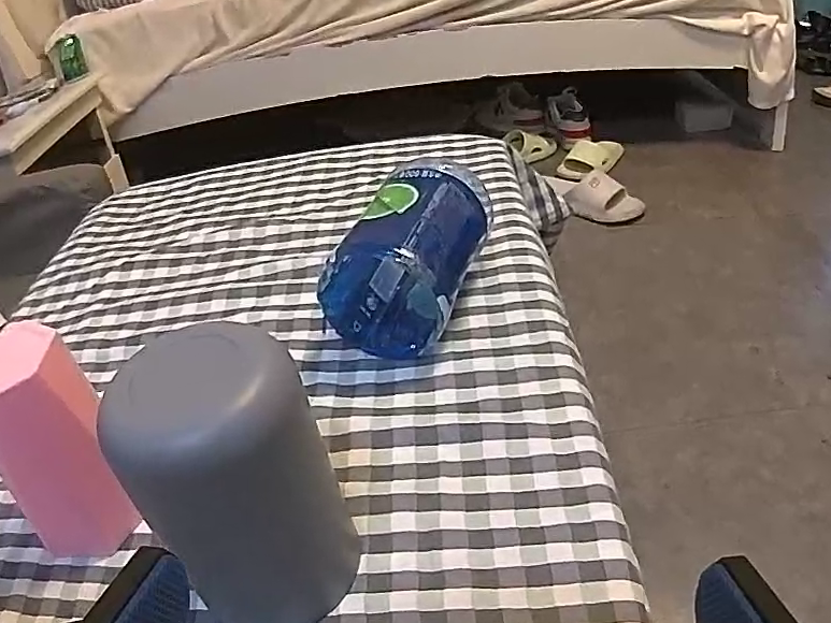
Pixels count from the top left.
Operator: The blue plastic bottle width?
Robot: 6.2 cm
Operator: Nearer to camera: the plain grey cup, or the pink box?
Robot: the plain grey cup
Operator: If you stretched a string from the plain grey cup at 209,432 straight to the blue plastic bottle at 393,277, how long would it be?
Robot: 15.7 cm
